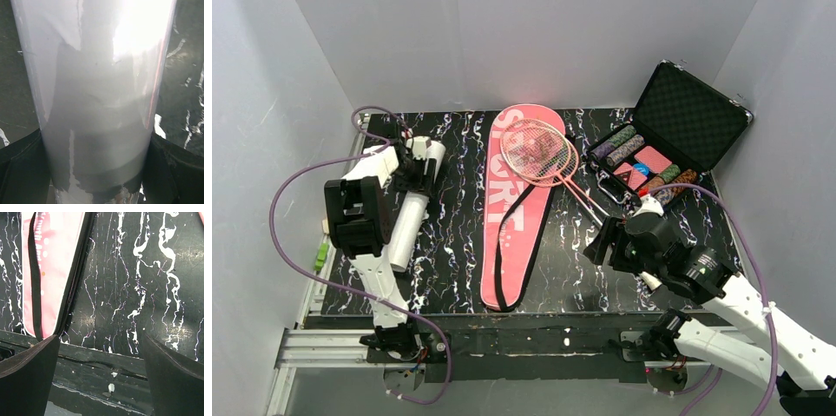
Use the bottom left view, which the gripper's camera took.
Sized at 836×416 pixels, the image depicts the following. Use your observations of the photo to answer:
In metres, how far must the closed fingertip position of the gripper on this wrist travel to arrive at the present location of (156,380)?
0.055

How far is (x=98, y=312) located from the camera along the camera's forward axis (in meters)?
0.340

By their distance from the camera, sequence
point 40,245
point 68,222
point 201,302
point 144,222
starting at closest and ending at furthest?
point 201,302 → point 144,222 → point 68,222 → point 40,245

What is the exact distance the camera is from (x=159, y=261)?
27.8 cm

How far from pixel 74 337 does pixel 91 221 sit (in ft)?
0.715

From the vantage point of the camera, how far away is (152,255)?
28.2cm

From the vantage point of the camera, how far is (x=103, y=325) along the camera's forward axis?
0.338m

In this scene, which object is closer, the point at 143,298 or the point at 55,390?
the point at 143,298

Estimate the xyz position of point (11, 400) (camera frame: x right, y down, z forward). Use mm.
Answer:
(-37, 35, 73)

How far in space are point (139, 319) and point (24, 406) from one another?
0.244 m

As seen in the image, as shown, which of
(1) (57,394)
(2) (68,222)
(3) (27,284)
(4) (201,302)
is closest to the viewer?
(4) (201,302)

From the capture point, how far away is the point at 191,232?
253 mm

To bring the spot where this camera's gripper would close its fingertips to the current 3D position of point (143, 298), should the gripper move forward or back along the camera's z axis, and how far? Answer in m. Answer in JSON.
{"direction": "forward", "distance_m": 0.148}

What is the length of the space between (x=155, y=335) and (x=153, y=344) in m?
0.183

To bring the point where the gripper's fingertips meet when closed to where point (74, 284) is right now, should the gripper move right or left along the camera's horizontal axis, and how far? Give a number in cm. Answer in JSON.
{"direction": "left", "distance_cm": 5.0}

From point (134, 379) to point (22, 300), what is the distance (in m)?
0.306

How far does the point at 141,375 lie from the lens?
31.9cm

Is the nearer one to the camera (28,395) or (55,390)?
(28,395)

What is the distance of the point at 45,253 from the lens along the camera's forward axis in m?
0.361

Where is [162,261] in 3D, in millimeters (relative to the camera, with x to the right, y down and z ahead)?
(91, -78, 276)

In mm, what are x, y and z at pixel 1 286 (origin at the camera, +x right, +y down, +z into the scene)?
(-253, -68, 461)

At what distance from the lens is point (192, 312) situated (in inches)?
10.48

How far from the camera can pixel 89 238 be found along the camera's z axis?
32.7 cm

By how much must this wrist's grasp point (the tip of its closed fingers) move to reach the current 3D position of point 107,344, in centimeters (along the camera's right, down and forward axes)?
(1.2, 3.5, 19.1)

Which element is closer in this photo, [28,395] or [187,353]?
[28,395]

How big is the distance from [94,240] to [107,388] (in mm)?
277

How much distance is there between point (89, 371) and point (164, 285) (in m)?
0.222
